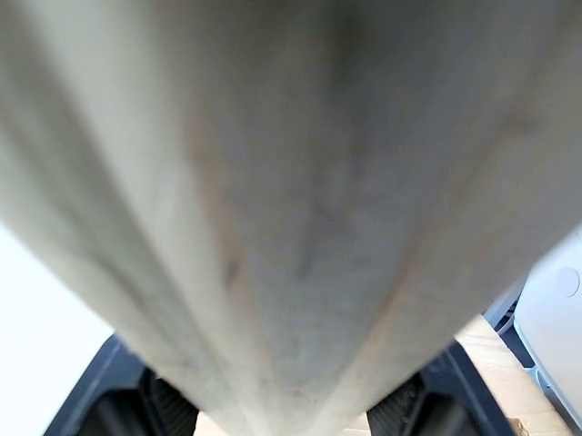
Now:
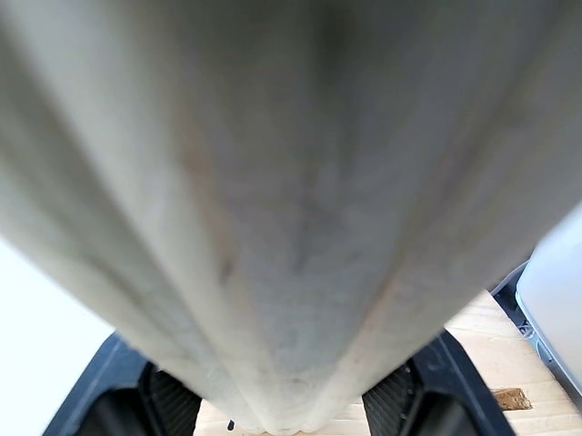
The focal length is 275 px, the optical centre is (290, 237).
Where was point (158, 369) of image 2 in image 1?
on the gripper
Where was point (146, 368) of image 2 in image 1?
on the gripper
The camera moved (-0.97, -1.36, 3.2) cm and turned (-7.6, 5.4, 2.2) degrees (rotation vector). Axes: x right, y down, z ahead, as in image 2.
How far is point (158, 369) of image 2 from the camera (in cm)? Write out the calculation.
In image 1: it moves with the camera, so can't triangulate
Depth by eye ~ 6.2 cm
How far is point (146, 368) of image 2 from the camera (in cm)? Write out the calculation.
In image 1: it moves with the camera, so can't triangulate
Depth by eye ~ 5.9 cm
